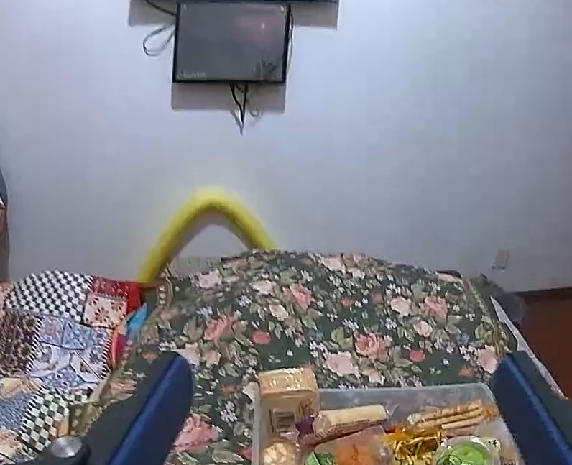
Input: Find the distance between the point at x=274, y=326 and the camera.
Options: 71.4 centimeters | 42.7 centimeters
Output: 71.4 centimeters
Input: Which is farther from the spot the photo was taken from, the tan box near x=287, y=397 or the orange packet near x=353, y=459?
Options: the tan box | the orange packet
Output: the tan box
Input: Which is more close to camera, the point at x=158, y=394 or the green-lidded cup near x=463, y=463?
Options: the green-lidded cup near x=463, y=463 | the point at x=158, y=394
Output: the point at x=158, y=394
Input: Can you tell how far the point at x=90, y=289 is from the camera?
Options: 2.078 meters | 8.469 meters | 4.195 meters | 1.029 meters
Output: 1.029 meters
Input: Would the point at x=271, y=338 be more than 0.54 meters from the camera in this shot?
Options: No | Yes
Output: Yes
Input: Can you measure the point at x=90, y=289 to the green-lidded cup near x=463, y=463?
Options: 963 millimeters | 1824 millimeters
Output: 963 millimeters
